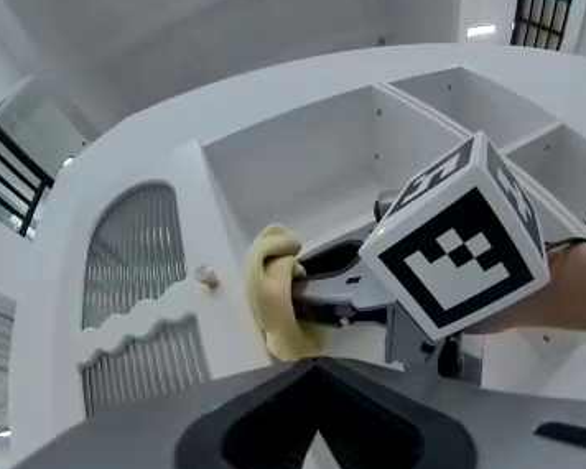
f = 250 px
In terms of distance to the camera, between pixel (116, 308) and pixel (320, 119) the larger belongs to pixel (320, 119).
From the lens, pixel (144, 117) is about 60.2 in away.
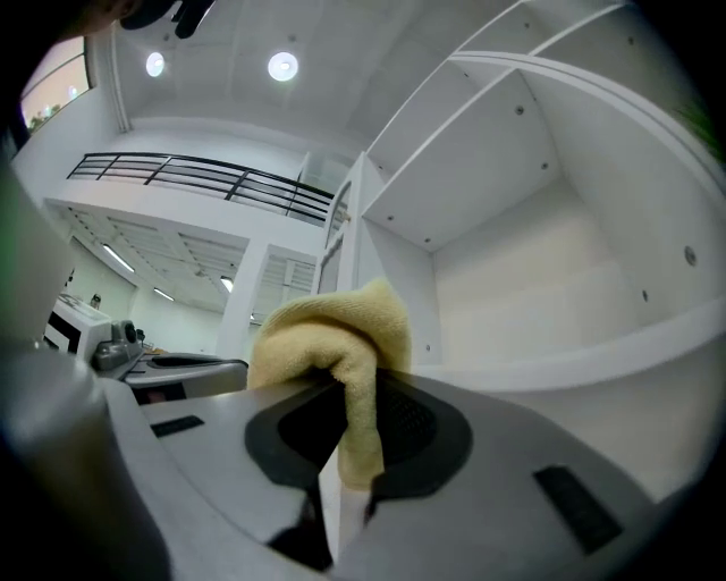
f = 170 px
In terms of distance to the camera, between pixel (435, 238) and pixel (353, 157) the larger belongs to pixel (353, 157).
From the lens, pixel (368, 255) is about 13.4 in away.
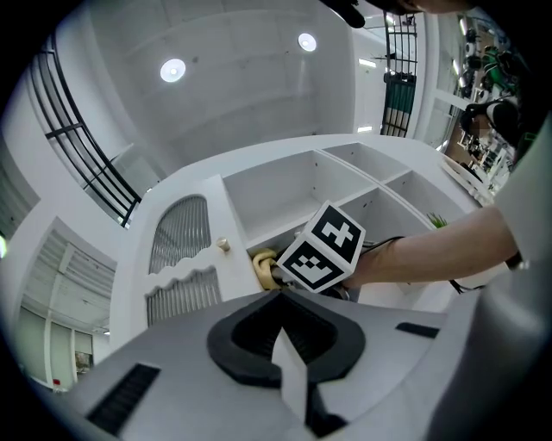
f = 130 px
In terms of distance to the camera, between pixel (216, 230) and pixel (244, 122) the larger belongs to pixel (244, 122).
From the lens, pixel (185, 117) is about 78.1 in away.
